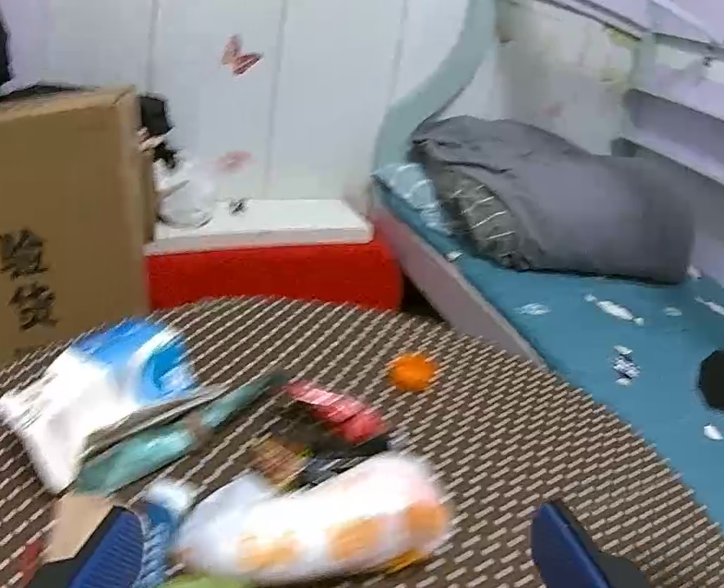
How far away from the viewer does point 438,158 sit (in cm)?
155.4

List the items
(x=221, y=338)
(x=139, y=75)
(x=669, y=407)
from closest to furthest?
(x=221, y=338), (x=669, y=407), (x=139, y=75)

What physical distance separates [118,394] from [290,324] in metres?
0.178

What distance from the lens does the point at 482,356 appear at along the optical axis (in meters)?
0.411

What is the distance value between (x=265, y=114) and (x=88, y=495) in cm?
153.1

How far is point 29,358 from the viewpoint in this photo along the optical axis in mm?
325

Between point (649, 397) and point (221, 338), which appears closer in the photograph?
point (221, 338)

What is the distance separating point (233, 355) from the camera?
1.205 feet

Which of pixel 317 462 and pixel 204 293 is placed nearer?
pixel 317 462

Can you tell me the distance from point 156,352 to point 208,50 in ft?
4.671

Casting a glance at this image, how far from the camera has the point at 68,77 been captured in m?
1.260

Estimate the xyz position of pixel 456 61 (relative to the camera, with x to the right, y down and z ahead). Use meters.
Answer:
(0.343, -0.844, 1.659)

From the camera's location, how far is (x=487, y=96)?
5.833 ft

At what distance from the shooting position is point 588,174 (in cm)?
139.9

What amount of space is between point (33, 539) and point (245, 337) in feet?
0.742

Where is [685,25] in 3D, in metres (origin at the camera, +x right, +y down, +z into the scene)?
(1.357, -1.192, 1.582)

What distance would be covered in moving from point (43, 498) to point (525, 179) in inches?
53.14

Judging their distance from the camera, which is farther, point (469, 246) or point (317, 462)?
point (469, 246)

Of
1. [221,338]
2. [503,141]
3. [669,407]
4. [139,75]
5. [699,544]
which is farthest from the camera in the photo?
[503,141]

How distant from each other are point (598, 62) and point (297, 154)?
4.418ft

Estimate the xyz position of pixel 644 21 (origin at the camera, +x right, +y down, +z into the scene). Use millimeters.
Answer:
(1240, -1253, 1736)

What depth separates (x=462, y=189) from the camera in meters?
1.391

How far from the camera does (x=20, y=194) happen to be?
76.9cm
